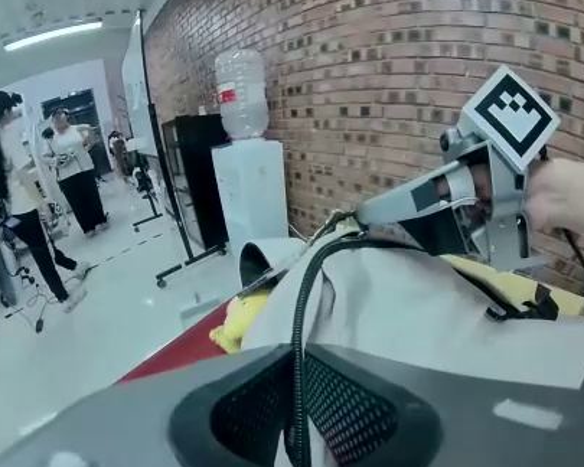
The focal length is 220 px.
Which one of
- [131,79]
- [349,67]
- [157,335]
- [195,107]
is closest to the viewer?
[349,67]

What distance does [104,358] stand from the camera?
88.2 centimetres

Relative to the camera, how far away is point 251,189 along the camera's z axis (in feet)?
3.544

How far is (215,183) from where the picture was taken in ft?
5.112

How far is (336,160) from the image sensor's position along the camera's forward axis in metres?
1.067

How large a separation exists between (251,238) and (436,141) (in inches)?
38.84

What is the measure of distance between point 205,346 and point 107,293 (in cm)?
174.4

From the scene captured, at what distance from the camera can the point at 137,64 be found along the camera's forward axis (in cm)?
96.1

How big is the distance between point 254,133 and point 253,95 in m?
0.190

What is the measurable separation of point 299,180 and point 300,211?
202 mm

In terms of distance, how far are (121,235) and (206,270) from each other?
1475 mm

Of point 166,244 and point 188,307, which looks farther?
point 166,244

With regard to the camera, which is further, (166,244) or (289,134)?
(166,244)

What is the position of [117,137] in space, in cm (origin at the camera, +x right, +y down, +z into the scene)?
(-381.6, -212.9, 380.9)

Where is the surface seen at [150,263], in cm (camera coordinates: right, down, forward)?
(-119.5, 24.6, 164.2)

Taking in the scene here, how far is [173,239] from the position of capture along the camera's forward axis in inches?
76.77

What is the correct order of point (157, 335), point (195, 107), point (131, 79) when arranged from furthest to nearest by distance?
1. point (195, 107)
2. point (131, 79)
3. point (157, 335)

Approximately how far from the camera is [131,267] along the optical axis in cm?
160.4

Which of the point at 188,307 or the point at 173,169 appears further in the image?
the point at 173,169

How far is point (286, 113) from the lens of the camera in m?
1.151

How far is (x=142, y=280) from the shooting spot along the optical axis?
4.771ft

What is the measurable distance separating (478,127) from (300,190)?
47.86 inches

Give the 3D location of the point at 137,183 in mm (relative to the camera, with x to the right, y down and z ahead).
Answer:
(-2978, -977, 3652)
